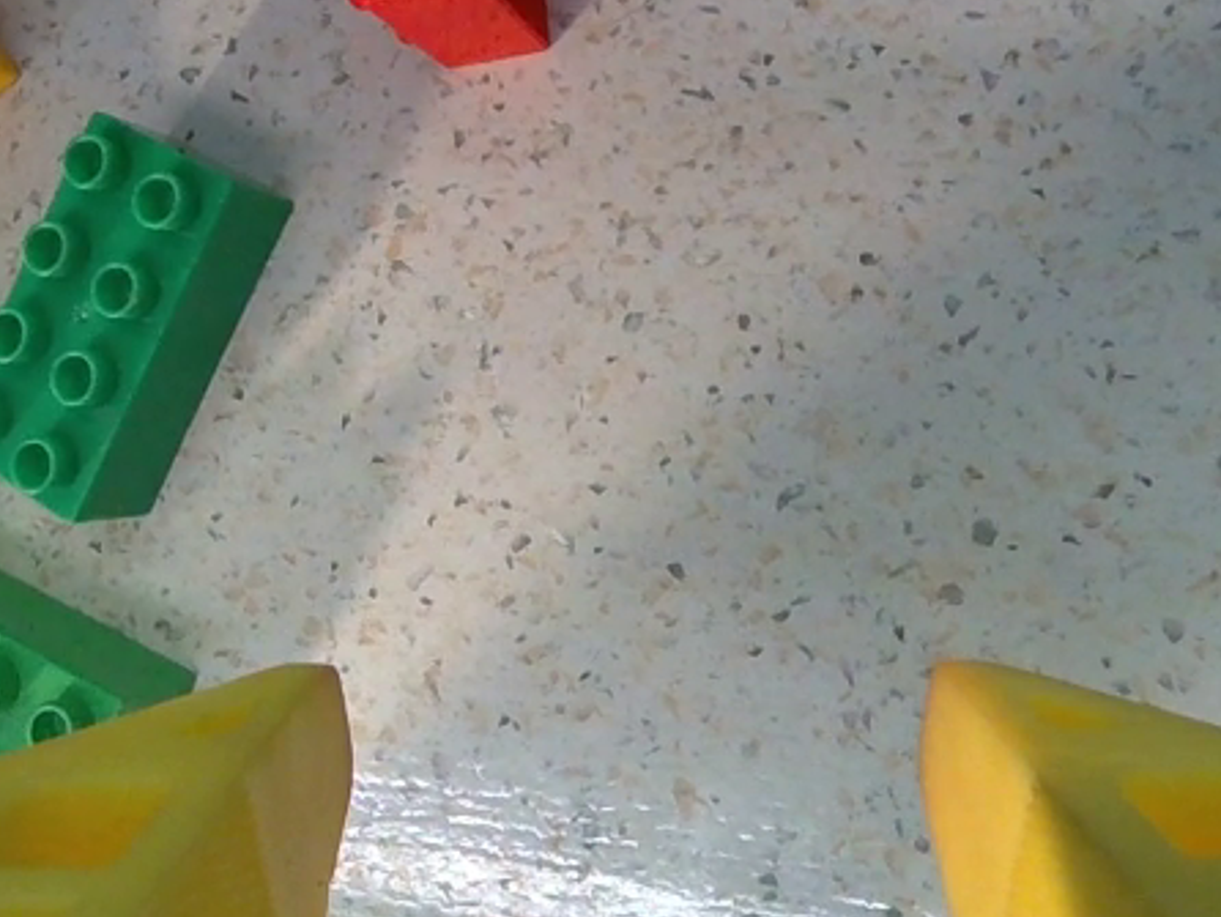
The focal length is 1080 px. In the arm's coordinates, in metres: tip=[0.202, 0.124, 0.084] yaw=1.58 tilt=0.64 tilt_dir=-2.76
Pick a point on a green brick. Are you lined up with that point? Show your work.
Green brick: at (149, 255)
Spot straight below the gripper: (757, 608)
Error right in the picture: about -0.096 m
Error up in the picture: about 0.057 m
Picture right, in the arm's axes = (cos(yaw), sin(yaw)) = (cos(1.58), sin(1.58)) = (-0.009, 1.000)
Picture up, in the arm's axes = (-sin(yaw), cos(yaw)) = (-1.000, -0.009)
Move = error right * picture right + error up * picture up = -0.096 * (-0.009, 1.000) + 0.057 * (-1.000, -0.009) = (-0.056, -0.097) m
New position = tip + move = (0.202, 0.124) + (-0.056, -0.097) = (0.146, 0.027) m
Distance to move = sqrt((-0.056)^2 + (-0.097)^2) = 0.112 m
Lined up (within 0.02 m)? 0.112 >= 0.02, so no
